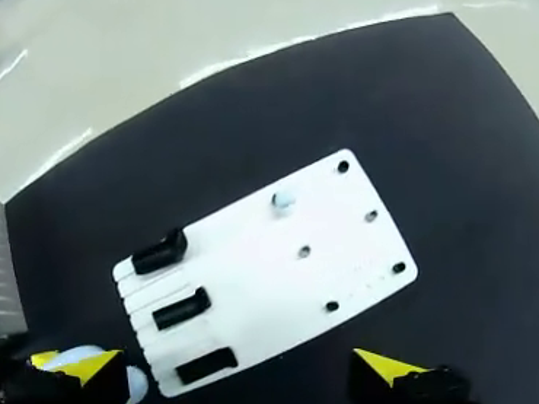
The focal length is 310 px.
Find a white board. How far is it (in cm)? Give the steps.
Pixel: (270, 264)
Edge pixels: (227, 206), (297, 344)
Size in pixels = √((297 - 227)² + (344 - 206)²) = 155 px
Actual size ≈ 15.9 cm
Depth = focal length × actual size / size in pixels = 310 × 15.9 / 155 = 31.8 cm
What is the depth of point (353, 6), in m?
0.35
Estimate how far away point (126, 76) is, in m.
0.39
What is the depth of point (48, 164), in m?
0.38
